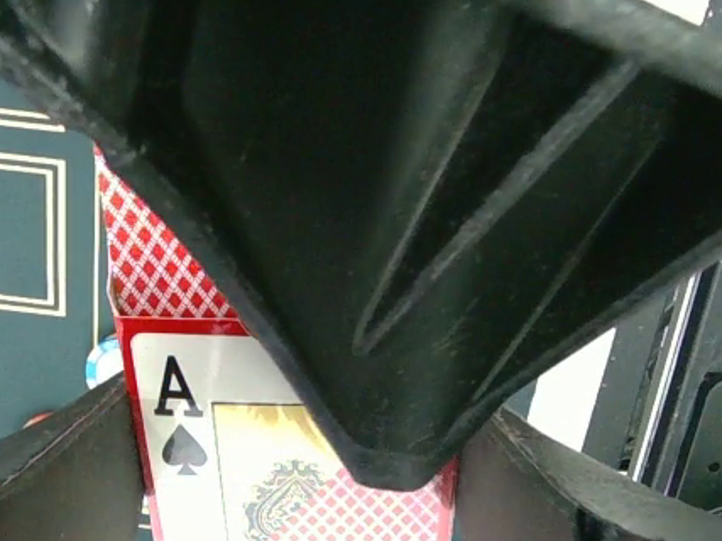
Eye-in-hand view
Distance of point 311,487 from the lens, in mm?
Roughly 131 millimeters.
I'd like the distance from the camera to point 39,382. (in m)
Roughly 0.339 meters.
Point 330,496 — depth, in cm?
Roughly 13.2 centimeters.
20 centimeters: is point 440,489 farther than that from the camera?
No.
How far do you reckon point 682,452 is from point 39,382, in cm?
Roughly 34.6 centimeters.
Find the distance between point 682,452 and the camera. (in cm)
Roughly 36.1 centimeters.
